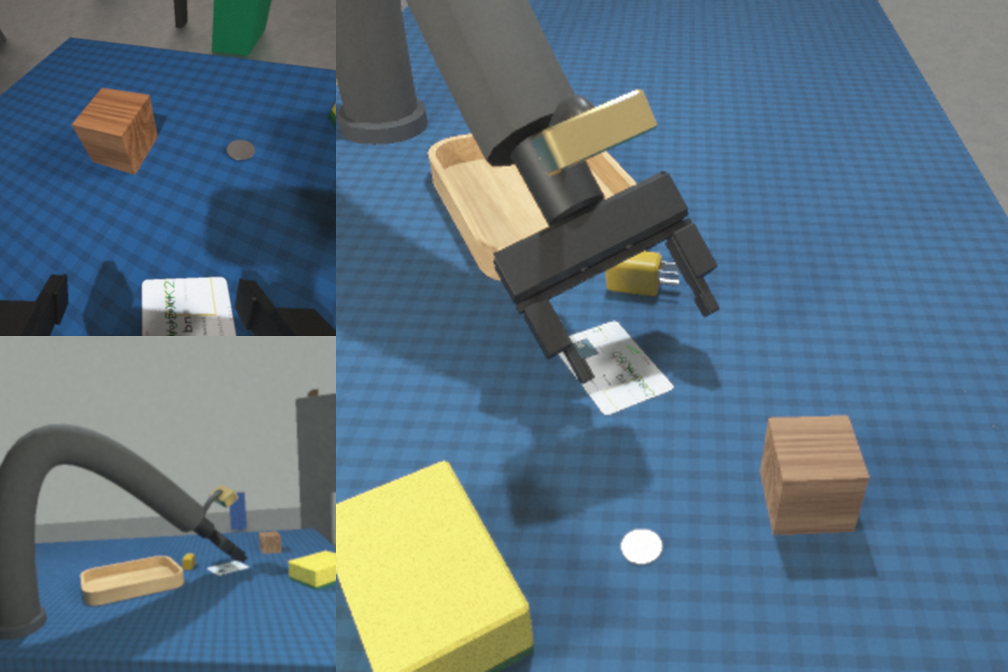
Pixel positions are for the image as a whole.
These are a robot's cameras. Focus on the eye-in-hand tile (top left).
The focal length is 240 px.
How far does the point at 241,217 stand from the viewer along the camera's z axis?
176 millimetres

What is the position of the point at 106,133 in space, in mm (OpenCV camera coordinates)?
(-46, -26, 177)

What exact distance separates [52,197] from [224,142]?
162 millimetres

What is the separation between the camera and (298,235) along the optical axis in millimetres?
165

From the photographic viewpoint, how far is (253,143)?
0.712ft

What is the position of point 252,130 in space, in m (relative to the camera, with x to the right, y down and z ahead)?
(0.074, -0.033, 0.226)

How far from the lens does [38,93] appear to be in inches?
12.17

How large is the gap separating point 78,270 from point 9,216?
8.9 centimetres

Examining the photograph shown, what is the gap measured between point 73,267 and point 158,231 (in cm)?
6.8

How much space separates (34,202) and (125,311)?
128 mm

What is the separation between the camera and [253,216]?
17.6 cm

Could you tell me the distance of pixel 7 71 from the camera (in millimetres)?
1793

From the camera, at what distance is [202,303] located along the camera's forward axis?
0.142 metres

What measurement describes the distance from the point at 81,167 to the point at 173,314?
0.492 ft

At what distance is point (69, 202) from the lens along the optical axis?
198mm

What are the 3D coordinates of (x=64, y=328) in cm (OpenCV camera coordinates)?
(-6.7, 10.4, 13.9)

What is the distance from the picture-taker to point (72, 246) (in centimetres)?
17.3

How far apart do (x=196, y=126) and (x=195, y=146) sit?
0.025 metres
